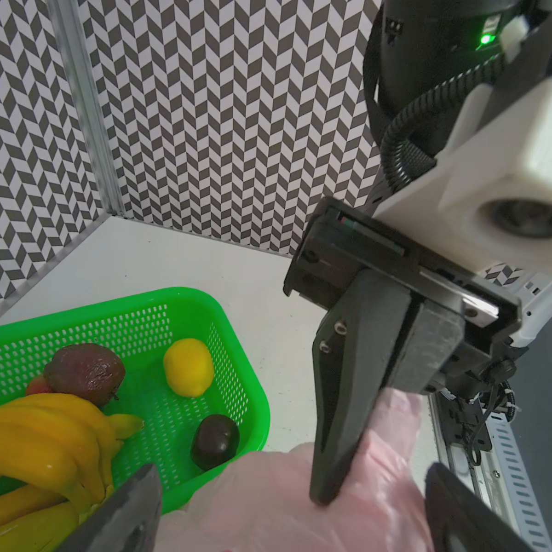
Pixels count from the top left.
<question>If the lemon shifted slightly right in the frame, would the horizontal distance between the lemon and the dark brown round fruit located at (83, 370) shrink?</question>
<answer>no</answer>
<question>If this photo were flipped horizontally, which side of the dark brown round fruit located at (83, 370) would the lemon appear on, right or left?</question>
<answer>left</answer>
